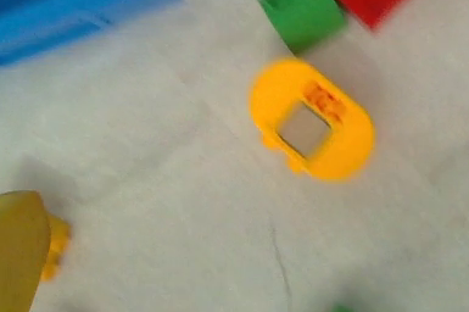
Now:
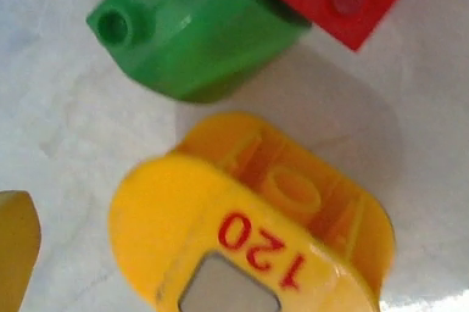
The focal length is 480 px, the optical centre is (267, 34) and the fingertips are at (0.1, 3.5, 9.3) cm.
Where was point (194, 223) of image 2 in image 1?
[292, 88]
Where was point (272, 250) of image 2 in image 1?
[329, 100]
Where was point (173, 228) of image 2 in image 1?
[282, 91]
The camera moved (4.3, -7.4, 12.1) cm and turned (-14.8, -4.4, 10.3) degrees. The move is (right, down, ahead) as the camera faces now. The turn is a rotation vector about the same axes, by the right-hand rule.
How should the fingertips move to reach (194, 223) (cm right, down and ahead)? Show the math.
Match in image 1: (292, 88)
Lens distortion: small
Without the rotation = (292, 88) rotated by (14.8, 4.4, -10.3) degrees = (328, -45)
Parallax in y = -45 - 223 = -268 px
Pixels from centre = -45 - 34 = -79 px
Depth = (focal length · move down - pixels from centre · move ahead) / parallax = (480 · (-7.4) - (-79) · 12.1) / (-268) = (-3552 - (-955.9)) / (-268) = -2596.1 / (-268) = 9.7 cm
Right of the camera = (x - centre x) · depth / focal length = (194 - 267) · 9.7 / 480 = -1.5 cm
Down from the camera = (y - centre y) · depth / focal length = (223 - 34) · 9.7 / 480 = 3.8 cm
From the fingertips = (right, down, depth) - fingertips = (-1.5, 3.8, 9.7) - (0.1, 3.5, 9.3) = (-1.6, 0.3, 0.4) cm
Would closing now pinch that exact spot? yes
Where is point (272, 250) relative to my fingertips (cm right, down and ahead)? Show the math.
Match in image 1: (329, 100)
Lens distortion: small
Without the rotation = (329, 100) rotated by (14.8, 4.4, -10.3) degrees = (367, -40)
Parallax in y = -40 - 250 = -290 px
Pixels from centre = -40 - 34 = -74 px
Depth = (focal length · move down - pixels from centre · move ahead) / parallax = (480 · (-7.4) - (-74) · 12.1) / (-290) = (-3552 - (-895.4)) / (-290) = -2656.6 / (-290) = 9.2 cm
Right of the camera = (x - centre x) · depth / focal length = (272 - 267) · 9.2 / 480 = 0.1 cm
Down from the camera = (y - centre y) · depth / focal length = (250 - 34) · 9.2 / 480 = 4.1 cm
From the fingertips = (right, down, depth) - fingertips = (0.1, 4.1, 9.2) - (0.1, 3.5, 9.3) = (0.0, 0.6, -0.1) cm
Would closing now pinch that exact spot? yes
